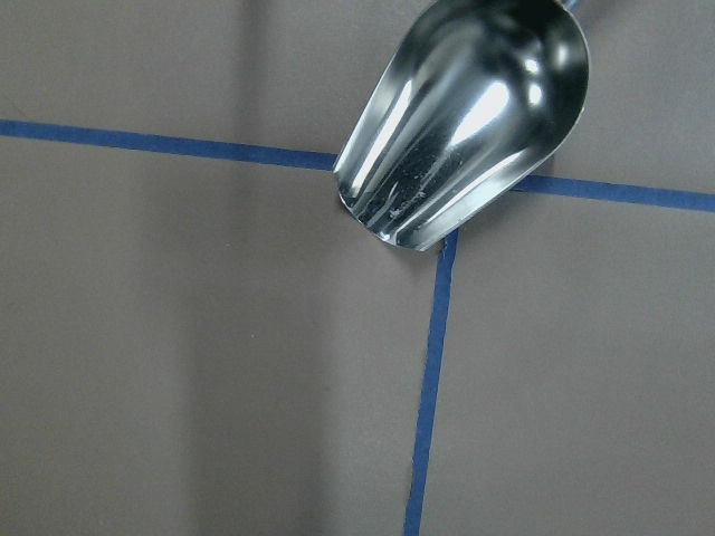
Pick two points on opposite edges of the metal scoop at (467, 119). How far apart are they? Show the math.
Actual size: about 9.3 cm
Endpoints: (387, 66), (536, 165)
Size in pixels = sqrt((536 - 387)^2 + (165 - 66)^2) = 179 px
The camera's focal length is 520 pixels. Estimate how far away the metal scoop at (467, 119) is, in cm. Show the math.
Depth = focal length * actual size / size in pixels = 520 * 9.3 / 179 = 27.0 cm
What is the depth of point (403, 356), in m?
0.315
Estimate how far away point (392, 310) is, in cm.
31.3
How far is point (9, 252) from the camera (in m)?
0.324
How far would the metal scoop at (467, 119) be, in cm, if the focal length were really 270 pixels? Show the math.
Depth = focal length * actual size / size in pixels = 270 * 9.3 / 179 = 14.0 cm
